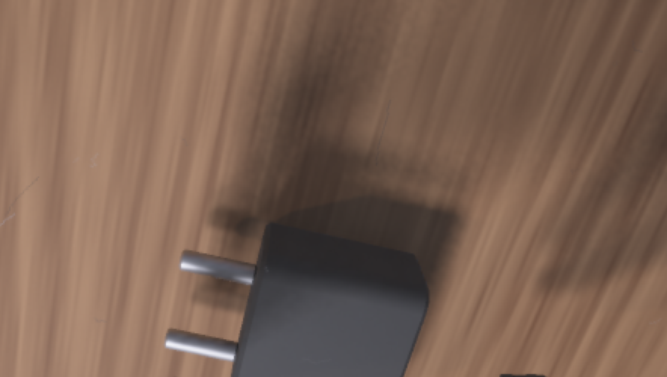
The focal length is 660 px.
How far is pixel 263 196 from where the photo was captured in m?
0.14

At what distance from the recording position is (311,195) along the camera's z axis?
0.14m

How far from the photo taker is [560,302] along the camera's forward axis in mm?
151

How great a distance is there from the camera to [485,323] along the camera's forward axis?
0.15 metres

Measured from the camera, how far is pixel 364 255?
0.13 metres

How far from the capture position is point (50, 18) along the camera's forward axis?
4.91 inches

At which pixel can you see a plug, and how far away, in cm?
(317, 329), 12.5 cm
